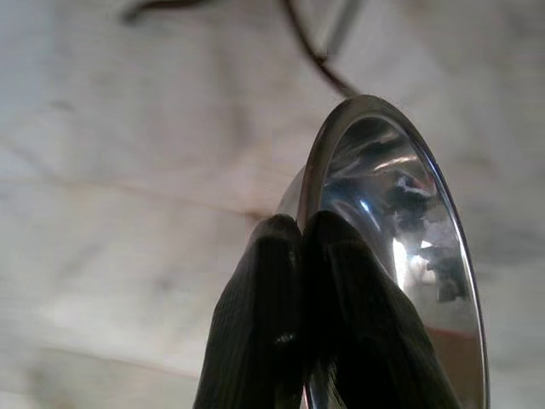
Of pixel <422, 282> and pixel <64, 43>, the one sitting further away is pixel <64, 43>.
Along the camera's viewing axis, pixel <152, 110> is 750 mm out.
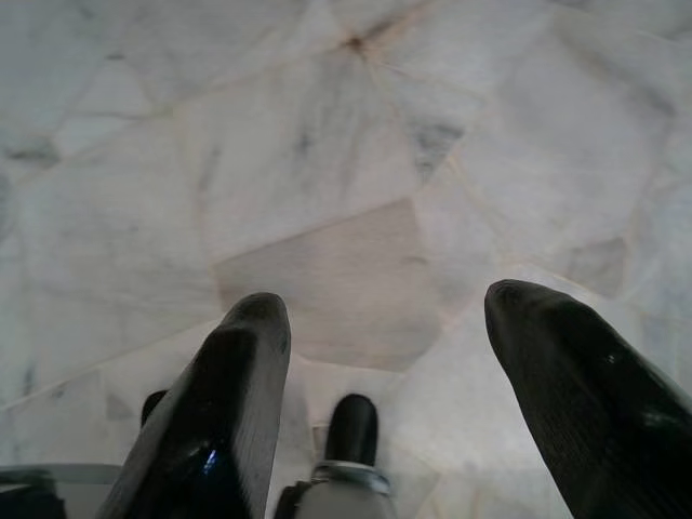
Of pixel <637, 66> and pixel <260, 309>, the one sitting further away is pixel <637, 66>.
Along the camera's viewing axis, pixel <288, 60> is 790 mm out.
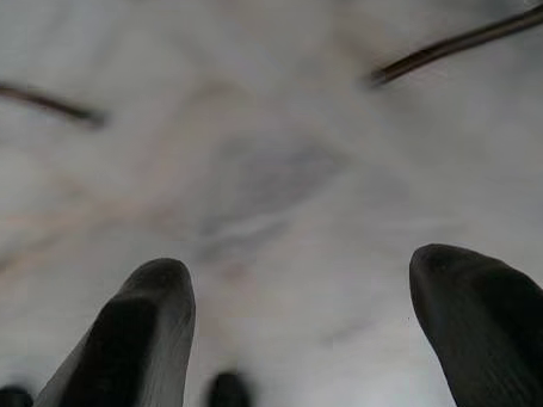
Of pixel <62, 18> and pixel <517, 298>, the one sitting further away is pixel <62, 18>.
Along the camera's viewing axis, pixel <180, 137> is 721 mm out.
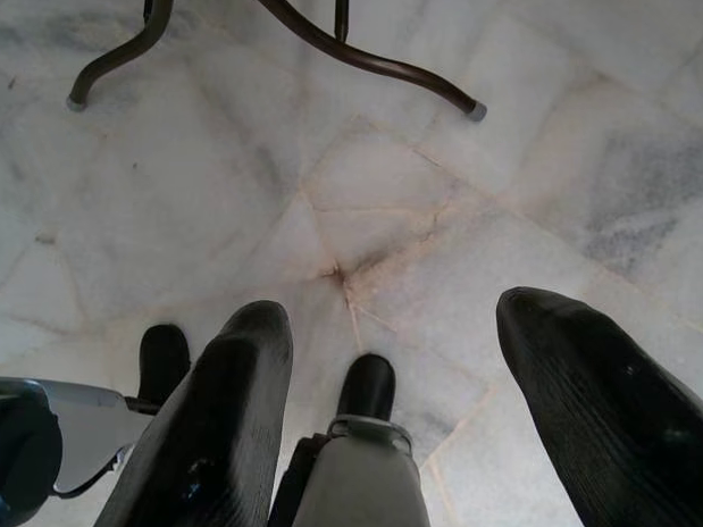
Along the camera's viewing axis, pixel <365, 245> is 656 mm out.
